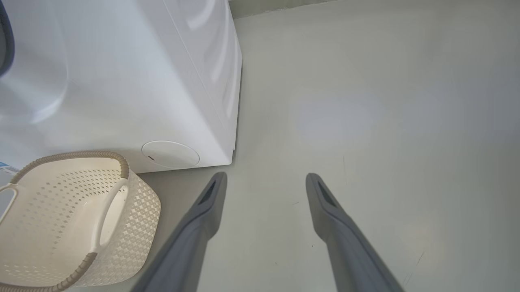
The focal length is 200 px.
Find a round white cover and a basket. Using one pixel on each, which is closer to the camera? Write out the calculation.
Round white cover: pixel (170, 154), depth ≈ 39.1 cm
Basket: pixel (134, 194), depth ≈ 33.0 cm
Compare the depths: 33.0 < 39.1
Answer: basket
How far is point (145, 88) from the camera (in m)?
0.256
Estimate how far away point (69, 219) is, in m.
0.452
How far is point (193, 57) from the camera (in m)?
0.282
